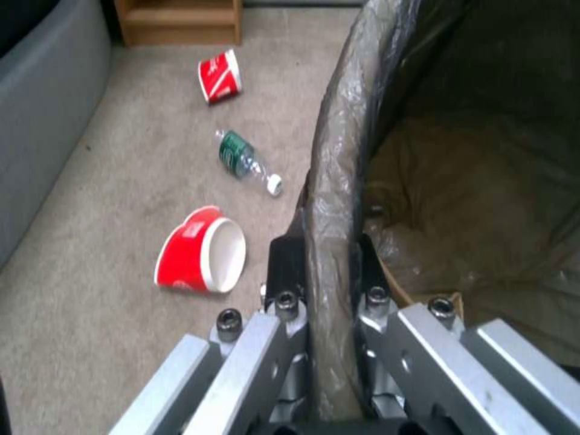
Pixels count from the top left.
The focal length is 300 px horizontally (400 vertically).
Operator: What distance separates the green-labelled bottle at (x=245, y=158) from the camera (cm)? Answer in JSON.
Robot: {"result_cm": 64.7}
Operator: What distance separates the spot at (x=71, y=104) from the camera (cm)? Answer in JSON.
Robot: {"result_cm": 67.3}
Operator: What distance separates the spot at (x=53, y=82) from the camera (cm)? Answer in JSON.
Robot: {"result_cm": 61.6}
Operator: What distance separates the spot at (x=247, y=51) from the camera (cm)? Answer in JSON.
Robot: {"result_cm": 101.2}
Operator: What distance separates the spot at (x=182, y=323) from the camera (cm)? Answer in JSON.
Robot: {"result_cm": 48.4}
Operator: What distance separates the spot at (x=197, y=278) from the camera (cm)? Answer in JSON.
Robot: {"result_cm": 47.1}
